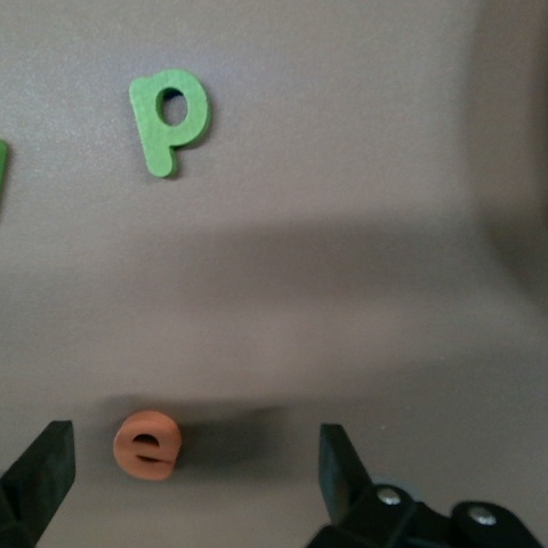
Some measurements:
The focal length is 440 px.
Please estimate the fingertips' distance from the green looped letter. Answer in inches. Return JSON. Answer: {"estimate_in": 4.2}
